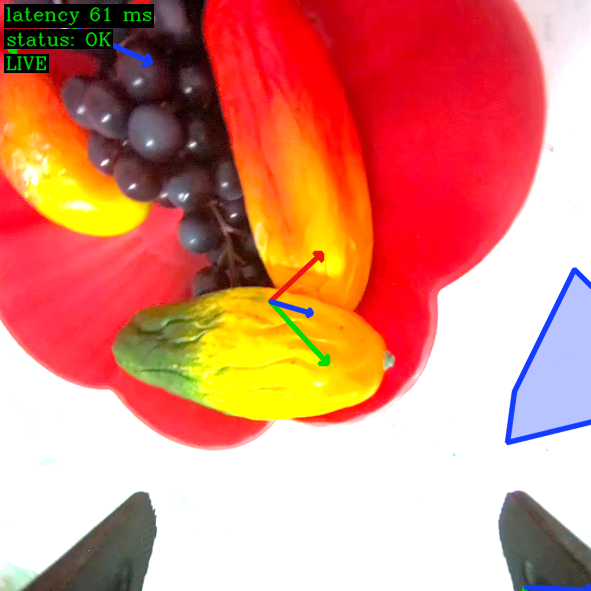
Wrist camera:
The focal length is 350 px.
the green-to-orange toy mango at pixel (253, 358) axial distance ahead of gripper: 3.9 centimetres
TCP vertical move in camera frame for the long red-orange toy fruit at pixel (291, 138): Up
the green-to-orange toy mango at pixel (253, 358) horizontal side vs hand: Left
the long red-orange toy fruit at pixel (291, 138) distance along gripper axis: 7.2 centimetres
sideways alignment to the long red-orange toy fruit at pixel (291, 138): 1.1 centimetres to the left
